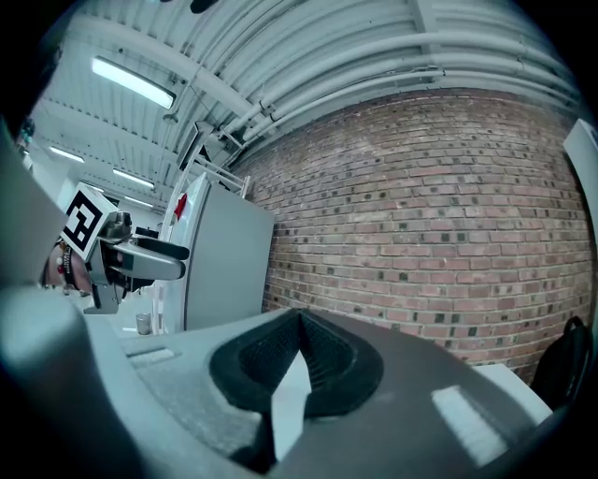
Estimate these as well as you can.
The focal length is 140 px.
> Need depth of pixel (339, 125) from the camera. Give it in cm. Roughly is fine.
96 cm
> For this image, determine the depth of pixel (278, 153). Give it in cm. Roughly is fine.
136 cm
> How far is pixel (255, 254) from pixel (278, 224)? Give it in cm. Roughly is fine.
32 cm
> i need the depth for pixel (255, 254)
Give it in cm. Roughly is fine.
90 cm
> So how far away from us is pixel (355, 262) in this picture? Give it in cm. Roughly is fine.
70 cm
